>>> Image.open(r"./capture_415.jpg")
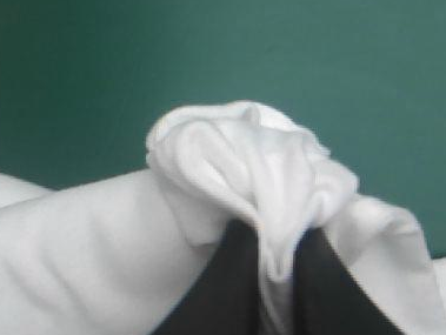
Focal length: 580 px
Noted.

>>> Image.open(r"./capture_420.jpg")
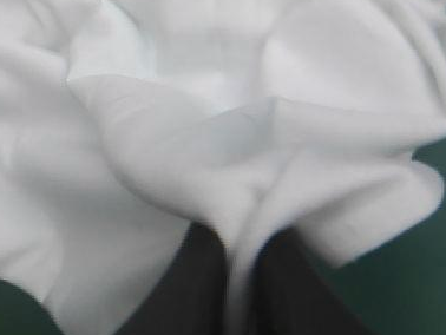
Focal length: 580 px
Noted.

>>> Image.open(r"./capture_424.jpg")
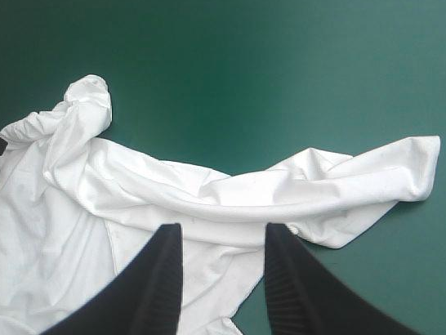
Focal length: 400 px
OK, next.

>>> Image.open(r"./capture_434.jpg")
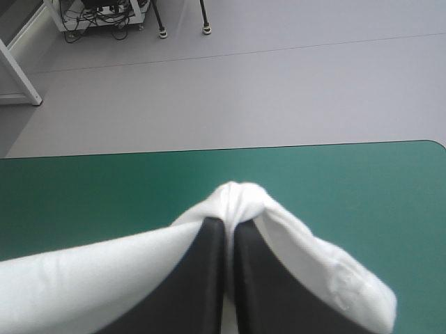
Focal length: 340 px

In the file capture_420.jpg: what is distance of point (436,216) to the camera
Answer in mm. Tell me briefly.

The depth is 256 mm.

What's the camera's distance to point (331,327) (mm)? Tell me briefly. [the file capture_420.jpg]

82 mm from the camera.

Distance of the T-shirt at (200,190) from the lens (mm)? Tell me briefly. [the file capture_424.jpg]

Close to 508 mm.

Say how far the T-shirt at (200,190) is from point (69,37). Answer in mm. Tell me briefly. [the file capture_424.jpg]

They're about 409 mm apart.

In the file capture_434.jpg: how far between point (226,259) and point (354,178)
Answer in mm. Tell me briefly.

Straight line: 618 mm.

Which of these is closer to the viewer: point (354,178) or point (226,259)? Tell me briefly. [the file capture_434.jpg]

It's point (226,259).

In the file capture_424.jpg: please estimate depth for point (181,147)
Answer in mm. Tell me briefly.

Depth: 557 mm.

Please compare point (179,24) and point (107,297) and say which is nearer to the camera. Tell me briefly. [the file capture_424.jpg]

Point (107,297), I think.

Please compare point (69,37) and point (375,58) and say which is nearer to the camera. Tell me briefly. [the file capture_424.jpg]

Pretty sure it's point (375,58).

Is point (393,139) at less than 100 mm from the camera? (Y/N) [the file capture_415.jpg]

N

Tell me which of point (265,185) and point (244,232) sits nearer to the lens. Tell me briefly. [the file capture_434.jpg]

Point (244,232) is in front.

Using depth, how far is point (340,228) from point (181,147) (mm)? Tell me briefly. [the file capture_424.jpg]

roughly 233 mm

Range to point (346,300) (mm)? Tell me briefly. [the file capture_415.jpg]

Maybe 88 mm.

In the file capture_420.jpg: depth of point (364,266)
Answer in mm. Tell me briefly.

The camera is 260 mm from point (364,266).

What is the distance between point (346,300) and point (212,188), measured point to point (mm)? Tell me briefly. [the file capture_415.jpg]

I get 36 mm.

